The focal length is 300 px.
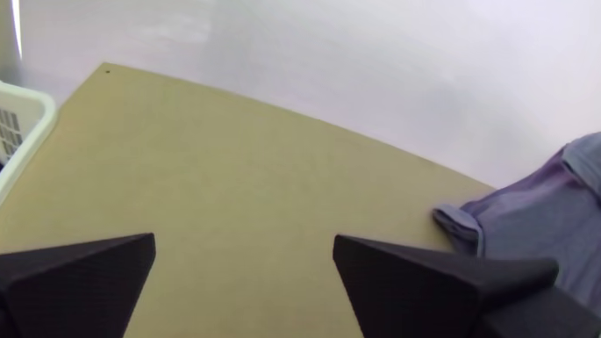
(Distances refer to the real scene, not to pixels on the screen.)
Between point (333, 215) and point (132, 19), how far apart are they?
0.508 meters

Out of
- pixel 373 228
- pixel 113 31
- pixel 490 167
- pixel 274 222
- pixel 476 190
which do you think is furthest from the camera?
pixel 490 167

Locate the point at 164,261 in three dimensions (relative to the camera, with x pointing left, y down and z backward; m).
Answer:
(0.126, 0.089, -0.256)

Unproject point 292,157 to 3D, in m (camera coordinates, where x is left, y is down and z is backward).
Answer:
(0.011, -0.015, -0.413)

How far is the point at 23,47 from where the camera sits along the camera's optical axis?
1.578ft

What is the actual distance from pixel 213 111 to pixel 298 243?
0.739 feet

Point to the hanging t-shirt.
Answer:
[590,196]

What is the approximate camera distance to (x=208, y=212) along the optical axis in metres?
0.309

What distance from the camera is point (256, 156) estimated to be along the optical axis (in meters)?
0.388

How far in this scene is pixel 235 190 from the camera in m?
0.342

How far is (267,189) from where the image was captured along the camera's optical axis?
36.0cm

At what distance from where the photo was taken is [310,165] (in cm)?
41.4

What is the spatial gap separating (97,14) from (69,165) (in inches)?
15.09

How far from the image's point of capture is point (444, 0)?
0.440 m

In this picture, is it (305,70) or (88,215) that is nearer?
(88,215)

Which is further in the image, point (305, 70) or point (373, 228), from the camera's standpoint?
point (305, 70)

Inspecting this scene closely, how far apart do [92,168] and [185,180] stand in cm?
11.2

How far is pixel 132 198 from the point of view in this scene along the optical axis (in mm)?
282
